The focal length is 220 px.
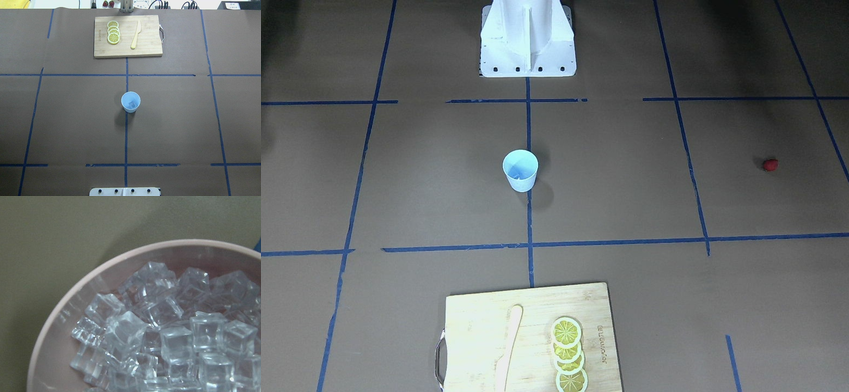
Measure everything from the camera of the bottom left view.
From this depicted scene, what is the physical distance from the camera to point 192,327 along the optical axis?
165 mm

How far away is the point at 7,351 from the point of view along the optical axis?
234mm

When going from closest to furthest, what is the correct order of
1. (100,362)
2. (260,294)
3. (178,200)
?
(260,294) < (100,362) < (178,200)

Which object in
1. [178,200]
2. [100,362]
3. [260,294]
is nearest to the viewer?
[260,294]

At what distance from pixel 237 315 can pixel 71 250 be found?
16.6 cm

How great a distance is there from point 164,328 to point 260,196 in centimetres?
16.6

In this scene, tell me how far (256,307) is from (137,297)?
0.090 m

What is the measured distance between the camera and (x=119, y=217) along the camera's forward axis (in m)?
0.216

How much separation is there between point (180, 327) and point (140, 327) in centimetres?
3.2

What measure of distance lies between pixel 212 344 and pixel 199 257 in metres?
0.069

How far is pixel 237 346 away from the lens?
0.525ft

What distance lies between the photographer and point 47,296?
0.743ft

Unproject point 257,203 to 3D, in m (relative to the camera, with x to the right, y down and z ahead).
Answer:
(0.127, -0.090, 0.213)

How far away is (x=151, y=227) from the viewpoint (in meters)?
0.217

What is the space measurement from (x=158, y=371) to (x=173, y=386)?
17 mm

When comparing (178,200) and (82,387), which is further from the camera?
(178,200)

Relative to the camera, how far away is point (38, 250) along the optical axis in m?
0.222

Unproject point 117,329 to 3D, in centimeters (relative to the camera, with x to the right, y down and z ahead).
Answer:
(-1.0, 2.8, 16.9)

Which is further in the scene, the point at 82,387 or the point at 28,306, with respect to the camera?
the point at 28,306

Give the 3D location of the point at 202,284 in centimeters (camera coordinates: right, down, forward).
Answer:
(5.7, -0.8, 17.1)

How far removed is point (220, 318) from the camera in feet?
0.562

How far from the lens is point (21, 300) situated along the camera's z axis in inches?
8.96
